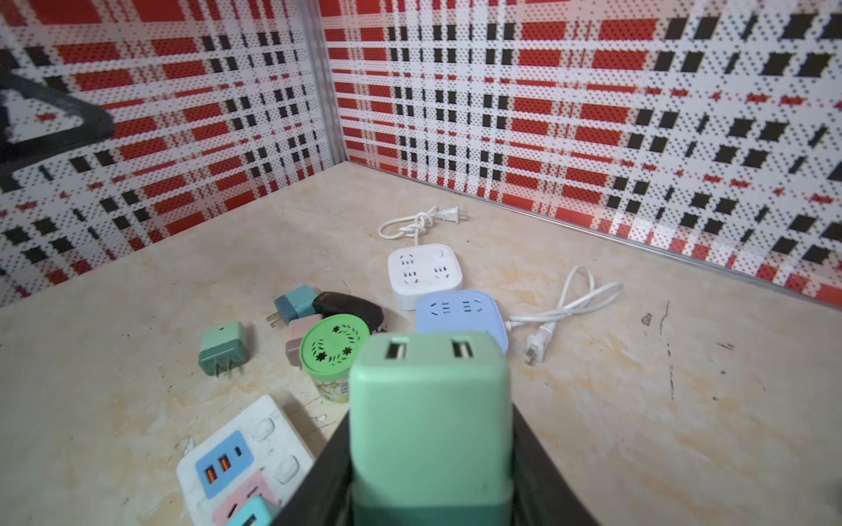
**Question:** Does the green plug at x=223, y=355 fall inside the right half of the frame?
**Answer:** No.

**Question:** To make the green plug at x=223, y=355's bounding box enclose the mint-green USB charger plug at x=431, y=389 as well, do you extend it on the left or right side?
**Answer:** Right.

**Question:** With only the camera's flash lighting them and equally reflective surfaces, which should I tell someone will look brighter, the mint-green USB charger plug at x=431, y=389 or the green plug at x=223, y=355?
**Answer:** The mint-green USB charger plug.

**Question:** A gripper starting at the camera moves straight at a fixed speed. Which of the mint-green USB charger plug at x=431, y=389 or the white square socket block at x=425, y=271 takes more time to reach?
**Answer:** The white square socket block.

